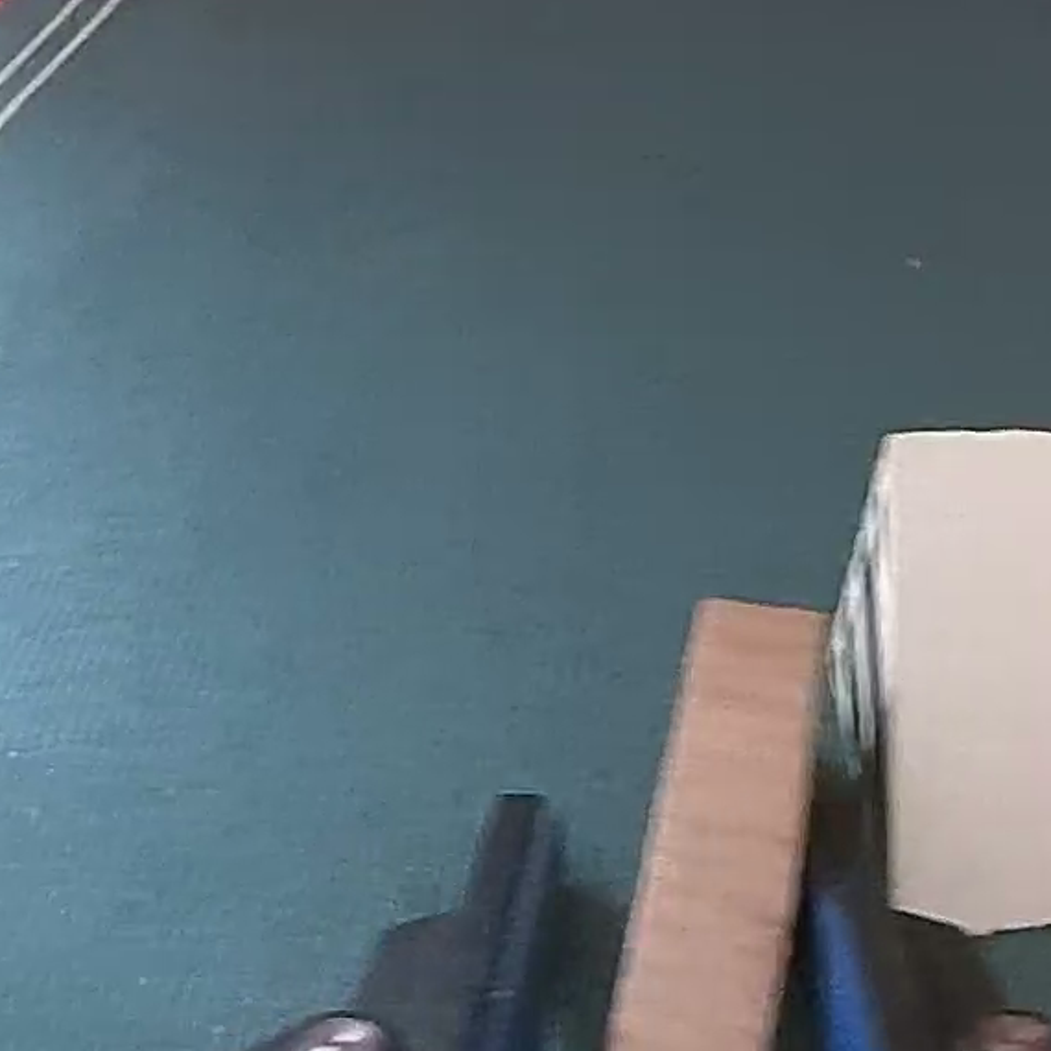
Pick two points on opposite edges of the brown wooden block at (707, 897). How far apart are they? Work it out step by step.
True size ~ 1.5 cm
Opposite edges: (636, 884), (797, 914)
Size in the image = sqrt((797 - 636)**2 + (914 - 884)**2) = 164 px
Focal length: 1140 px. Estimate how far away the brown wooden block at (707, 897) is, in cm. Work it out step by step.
Depth = focal length * true size / size in the image = 1140 * 1.5 / 164 = 10.4 cm
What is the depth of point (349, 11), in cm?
27.4
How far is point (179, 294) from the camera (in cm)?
19.6
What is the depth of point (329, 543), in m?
0.161
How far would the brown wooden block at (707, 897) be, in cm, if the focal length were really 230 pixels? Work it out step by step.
Depth = focal length * true size / size in the image = 230 * 1.5 / 164 = 2.1 cm
